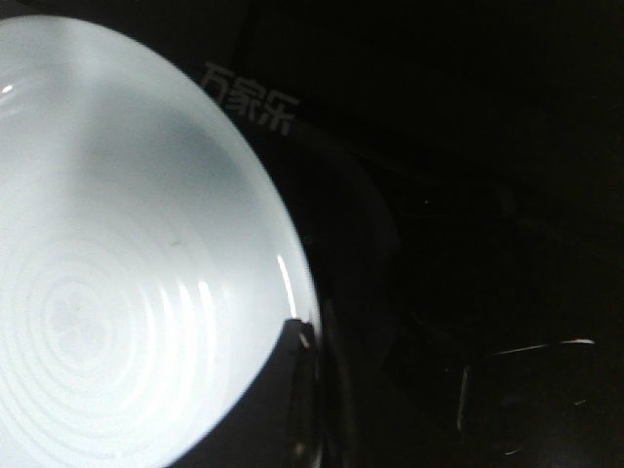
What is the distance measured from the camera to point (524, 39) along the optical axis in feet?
0.542

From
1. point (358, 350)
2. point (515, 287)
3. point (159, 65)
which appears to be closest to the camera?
point (358, 350)

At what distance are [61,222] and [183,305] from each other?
0.041 meters

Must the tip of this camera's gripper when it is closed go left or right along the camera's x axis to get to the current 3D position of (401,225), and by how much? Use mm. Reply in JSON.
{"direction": "right", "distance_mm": 31}

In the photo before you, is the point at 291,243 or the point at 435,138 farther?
the point at 435,138

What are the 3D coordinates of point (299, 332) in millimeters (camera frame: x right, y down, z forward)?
(-2, 24, 103)

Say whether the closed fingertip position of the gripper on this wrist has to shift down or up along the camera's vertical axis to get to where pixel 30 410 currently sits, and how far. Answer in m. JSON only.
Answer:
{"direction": "down", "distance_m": 0.023}

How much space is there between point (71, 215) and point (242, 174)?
0.163 ft

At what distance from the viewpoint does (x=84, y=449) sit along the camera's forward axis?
139 millimetres

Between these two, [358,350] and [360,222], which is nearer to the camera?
[358,350]

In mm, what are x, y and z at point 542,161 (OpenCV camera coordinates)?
(79, -21, 163)

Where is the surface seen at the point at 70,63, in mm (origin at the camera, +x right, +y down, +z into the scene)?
(-62, -42, 127)

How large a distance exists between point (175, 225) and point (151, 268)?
0.014m

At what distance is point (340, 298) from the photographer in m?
0.179

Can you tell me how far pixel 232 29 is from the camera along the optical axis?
193mm

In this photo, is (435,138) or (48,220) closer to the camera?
(48,220)

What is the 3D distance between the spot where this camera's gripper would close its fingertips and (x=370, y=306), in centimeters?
6.5

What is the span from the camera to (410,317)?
17.6 centimetres

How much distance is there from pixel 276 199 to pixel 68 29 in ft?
0.221

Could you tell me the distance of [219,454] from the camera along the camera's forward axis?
0.064 meters

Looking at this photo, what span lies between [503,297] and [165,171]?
12.0 centimetres

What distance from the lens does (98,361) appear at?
5.33 inches

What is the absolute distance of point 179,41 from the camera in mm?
199

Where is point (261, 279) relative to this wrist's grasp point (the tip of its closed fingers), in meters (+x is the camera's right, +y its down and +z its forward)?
(-0.016, -0.017, 0.013)

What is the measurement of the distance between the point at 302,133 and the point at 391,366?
94 mm

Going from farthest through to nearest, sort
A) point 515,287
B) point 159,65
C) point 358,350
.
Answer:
1. point 515,287
2. point 159,65
3. point 358,350

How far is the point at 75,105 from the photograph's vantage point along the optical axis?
0.130 meters
